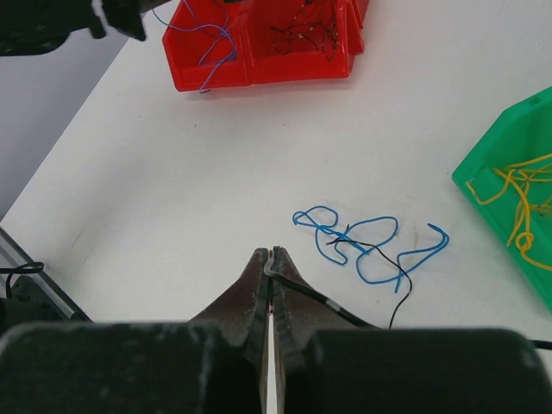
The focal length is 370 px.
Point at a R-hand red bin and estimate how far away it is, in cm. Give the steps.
Pixel: (296, 36)
Opposite edges: (164, 45), (363, 45)
Size in pixels = 363 − 164 = 199 px
True size ≈ 24.9 cm
Distance from the camera = focal length × true size / size in pixels = 370 × 24.9 / 199 = 46.3 cm
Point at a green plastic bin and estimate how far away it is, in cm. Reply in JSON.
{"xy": [542, 125], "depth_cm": 25.2}
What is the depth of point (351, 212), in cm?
34.8
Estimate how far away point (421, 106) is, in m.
0.363
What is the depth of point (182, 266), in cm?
40.9
